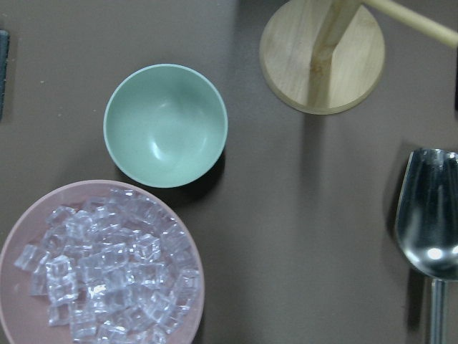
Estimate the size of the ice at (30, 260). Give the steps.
Real size ≈ 2.8 cm
Edge pixels: (24, 270), (39, 247)
Size in pixels = sqrt((39 - 24)^2 + (270 - 247)^2) = 27 px
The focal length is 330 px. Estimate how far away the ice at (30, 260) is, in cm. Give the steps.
Depth = focal length * real size / size in pixels = 330 * 2.8 / 27 = 34.2 cm
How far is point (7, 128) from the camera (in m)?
0.424
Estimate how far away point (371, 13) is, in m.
0.399
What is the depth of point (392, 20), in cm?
40.7
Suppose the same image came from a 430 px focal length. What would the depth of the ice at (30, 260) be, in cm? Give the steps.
Depth = focal length * real size / size in pixels = 430 * 2.8 / 27 = 44.6 cm
